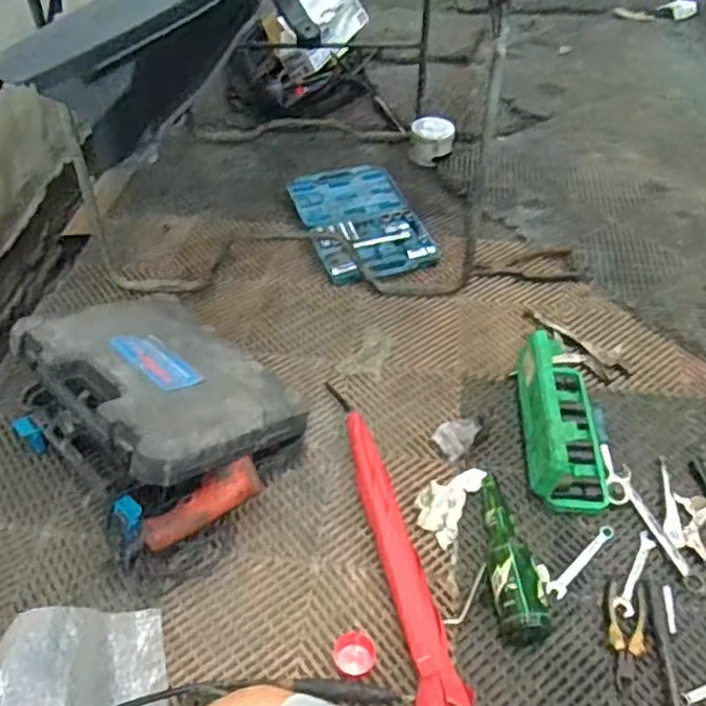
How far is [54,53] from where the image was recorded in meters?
0.702

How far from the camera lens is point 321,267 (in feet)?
4.852

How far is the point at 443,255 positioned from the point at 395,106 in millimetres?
607

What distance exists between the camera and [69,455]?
113.0cm

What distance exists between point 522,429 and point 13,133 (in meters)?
1.278

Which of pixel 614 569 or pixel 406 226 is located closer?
pixel 614 569

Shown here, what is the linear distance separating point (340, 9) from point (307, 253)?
95.4 cm

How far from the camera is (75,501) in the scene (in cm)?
109.4

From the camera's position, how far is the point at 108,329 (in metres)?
1.117

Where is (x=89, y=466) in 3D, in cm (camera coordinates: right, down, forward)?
(-41.4, 17.8, 112.0)

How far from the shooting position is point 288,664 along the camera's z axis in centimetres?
92.3

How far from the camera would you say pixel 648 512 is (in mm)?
1086

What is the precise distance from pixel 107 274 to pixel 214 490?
69.2 cm

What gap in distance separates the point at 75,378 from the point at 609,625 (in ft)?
2.710

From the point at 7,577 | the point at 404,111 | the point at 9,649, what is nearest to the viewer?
the point at 9,649

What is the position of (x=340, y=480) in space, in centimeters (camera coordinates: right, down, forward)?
(-1.9, 20.1, 112.3)

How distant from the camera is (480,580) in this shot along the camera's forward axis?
100.2 centimetres

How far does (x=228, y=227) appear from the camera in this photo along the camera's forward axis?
1594 mm

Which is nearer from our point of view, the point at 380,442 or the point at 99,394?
the point at 99,394

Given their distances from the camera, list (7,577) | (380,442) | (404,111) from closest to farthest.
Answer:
(7,577) < (380,442) < (404,111)

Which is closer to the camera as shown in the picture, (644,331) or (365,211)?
(644,331)

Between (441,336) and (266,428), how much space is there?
1.543ft

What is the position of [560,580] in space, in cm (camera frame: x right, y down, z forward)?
(29.6, 32.4, 101.9)
